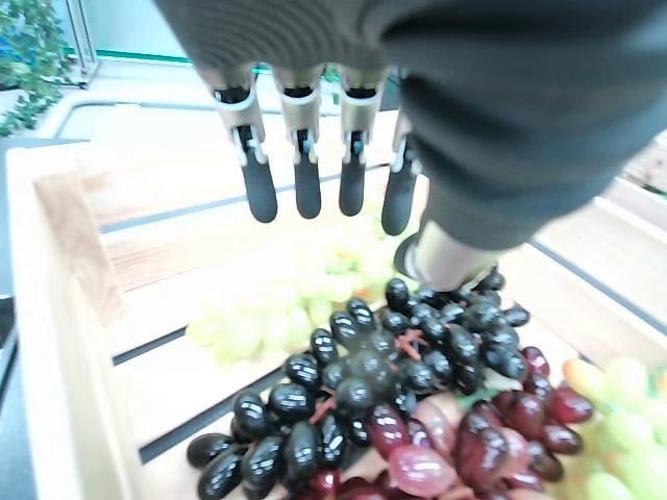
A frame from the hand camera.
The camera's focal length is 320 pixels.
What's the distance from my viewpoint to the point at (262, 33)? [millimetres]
67

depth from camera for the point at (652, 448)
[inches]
6.5

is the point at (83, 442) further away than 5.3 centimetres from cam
yes

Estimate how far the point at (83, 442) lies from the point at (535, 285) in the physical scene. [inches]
13.5

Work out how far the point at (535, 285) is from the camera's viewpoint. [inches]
12.3

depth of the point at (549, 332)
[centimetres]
30.5

